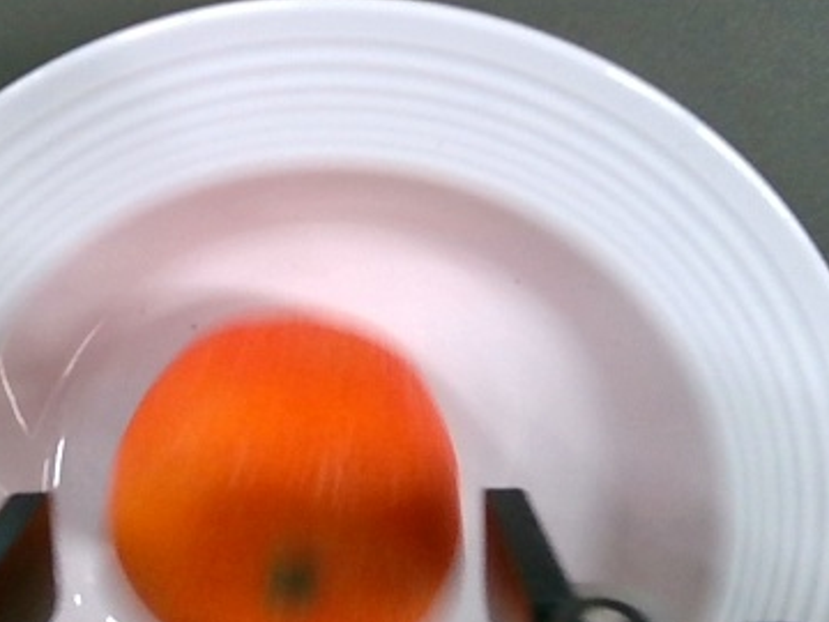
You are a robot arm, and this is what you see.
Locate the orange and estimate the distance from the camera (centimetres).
x=286, y=501, 14.5 cm
